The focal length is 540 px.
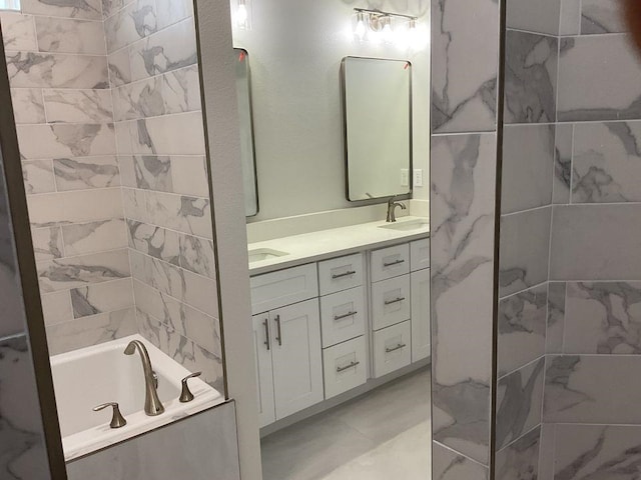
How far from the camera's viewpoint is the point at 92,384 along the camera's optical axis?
2.39 m

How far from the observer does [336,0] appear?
3.25 metres

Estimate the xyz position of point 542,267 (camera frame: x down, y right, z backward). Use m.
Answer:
(0.06, 0.45, -1.11)

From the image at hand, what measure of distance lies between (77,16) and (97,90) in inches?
12.0

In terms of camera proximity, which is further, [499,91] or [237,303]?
[237,303]

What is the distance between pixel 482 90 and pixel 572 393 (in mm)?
678

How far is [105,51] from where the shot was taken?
2381 millimetres

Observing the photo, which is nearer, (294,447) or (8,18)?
(8,18)

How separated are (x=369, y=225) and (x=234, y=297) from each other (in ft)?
5.69

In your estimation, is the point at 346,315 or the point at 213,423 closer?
the point at 213,423

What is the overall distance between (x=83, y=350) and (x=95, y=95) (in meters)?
1.14

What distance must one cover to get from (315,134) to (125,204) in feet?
4.14

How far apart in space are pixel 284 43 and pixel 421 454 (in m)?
2.26

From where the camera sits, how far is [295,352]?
2.64m

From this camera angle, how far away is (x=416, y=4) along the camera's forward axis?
3.64m

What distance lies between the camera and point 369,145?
354 cm

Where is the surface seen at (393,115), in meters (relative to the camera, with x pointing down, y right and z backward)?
(-0.84, 0.49, -3.66)

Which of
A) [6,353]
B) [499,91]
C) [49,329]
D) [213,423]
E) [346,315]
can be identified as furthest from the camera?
[346,315]

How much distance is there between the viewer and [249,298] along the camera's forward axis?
1.93 metres

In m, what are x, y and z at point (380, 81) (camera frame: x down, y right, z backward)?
(-1.03, 0.39, -3.52)

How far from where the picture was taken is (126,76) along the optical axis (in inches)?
88.0

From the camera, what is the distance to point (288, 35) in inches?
120

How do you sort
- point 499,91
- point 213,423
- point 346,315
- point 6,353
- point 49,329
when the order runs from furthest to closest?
point 346,315 → point 49,329 → point 213,423 → point 499,91 → point 6,353
